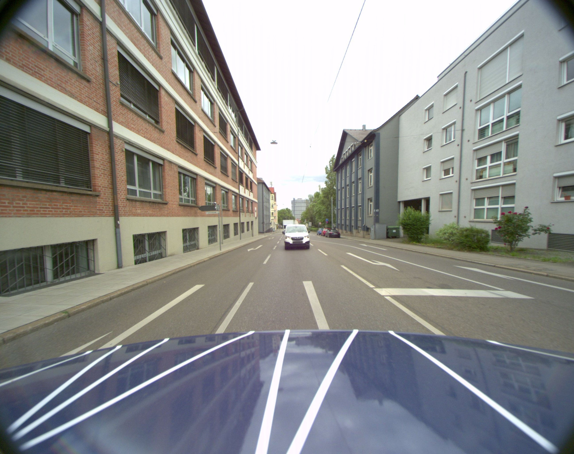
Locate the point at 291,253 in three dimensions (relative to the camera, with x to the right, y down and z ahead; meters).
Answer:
(0.24, 1.55, 12.99)

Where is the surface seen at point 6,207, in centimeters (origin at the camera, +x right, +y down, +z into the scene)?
(-647, -51, 463)

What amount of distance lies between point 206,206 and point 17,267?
1199 cm

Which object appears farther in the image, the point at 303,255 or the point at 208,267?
the point at 303,255

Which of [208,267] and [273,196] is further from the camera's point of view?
[273,196]

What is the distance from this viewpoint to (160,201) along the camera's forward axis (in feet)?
34.5

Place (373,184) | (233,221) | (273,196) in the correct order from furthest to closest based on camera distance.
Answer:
(273,196) → (373,184) → (233,221)

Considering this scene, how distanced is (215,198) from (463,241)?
1855 cm

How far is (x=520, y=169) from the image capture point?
445 inches

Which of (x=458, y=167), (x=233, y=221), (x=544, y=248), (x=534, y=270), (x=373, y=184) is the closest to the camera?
(x=534, y=270)

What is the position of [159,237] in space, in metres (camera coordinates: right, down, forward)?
(-6.64, 0.41, 10.44)

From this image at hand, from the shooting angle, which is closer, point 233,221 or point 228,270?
point 228,270

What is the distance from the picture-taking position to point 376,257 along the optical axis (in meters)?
11.2

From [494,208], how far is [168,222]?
1977 centimetres

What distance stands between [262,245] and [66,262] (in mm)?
14296

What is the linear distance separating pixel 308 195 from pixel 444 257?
219ft

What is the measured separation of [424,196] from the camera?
63.5ft

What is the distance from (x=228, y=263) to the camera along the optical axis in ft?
32.8

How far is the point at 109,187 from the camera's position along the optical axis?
7241 mm

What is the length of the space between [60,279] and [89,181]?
10.3ft

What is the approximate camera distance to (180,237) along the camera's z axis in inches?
468

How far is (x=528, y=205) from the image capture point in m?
10.9

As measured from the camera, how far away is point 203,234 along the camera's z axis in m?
15.1
